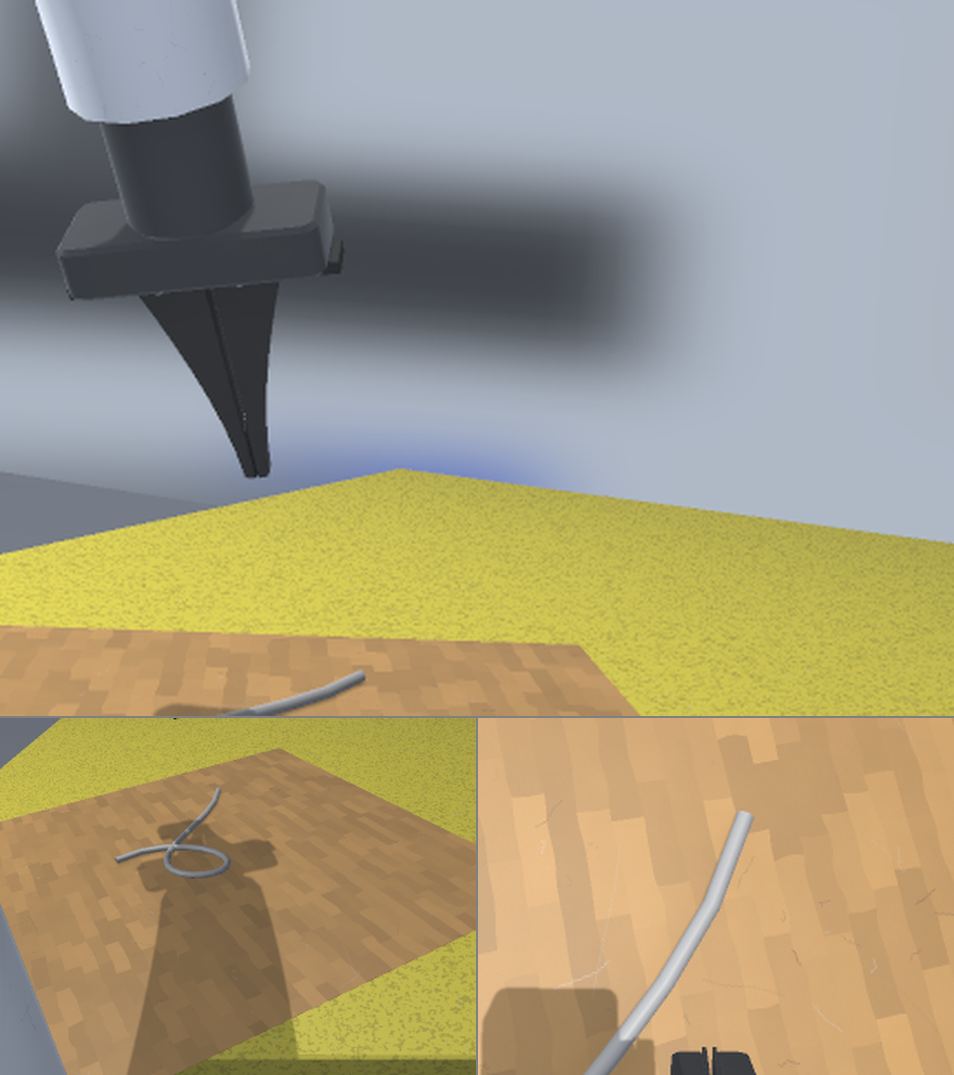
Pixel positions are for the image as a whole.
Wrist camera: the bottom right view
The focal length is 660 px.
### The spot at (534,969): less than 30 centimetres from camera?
Yes

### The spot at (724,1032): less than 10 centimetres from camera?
No

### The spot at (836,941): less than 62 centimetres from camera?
Yes

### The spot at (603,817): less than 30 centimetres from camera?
Yes

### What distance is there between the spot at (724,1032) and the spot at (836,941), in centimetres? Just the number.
5.3

